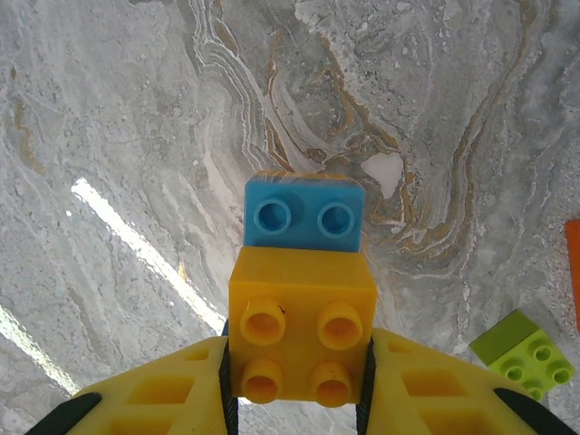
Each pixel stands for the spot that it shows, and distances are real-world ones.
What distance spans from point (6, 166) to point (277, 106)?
0.430 ft

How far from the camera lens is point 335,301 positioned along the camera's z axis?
7.9 cm

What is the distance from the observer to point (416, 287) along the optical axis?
18.1cm

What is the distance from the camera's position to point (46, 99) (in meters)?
0.159

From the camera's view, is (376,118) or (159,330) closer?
(376,118)

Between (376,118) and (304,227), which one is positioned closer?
(304,227)

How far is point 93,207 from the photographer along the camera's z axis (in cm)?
17.0

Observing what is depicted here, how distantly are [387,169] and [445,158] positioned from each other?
0.028 meters

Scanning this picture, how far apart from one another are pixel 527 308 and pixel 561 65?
0.119 meters

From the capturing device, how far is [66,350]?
0.612ft

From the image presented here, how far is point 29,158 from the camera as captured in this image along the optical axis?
0.541 feet

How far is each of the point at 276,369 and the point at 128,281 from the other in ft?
0.408

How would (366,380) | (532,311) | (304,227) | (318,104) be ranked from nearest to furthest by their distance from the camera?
(366,380) < (304,227) < (318,104) < (532,311)

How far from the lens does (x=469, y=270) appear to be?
0.179 meters

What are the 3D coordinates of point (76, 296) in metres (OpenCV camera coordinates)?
(-0.110, 0.041, 0.180)

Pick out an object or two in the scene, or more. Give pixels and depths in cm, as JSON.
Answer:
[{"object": "blue two-stud brick", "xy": [304, 213], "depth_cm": 9.4}, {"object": "orange four-stud brick", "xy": [299, 313], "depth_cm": 8.0}, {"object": "lime green brick", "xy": [526, 353], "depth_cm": 16.8}]

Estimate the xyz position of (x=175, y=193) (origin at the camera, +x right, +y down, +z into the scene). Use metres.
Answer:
(-0.055, -0.012, 0.169)

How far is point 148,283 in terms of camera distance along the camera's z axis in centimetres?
17.9
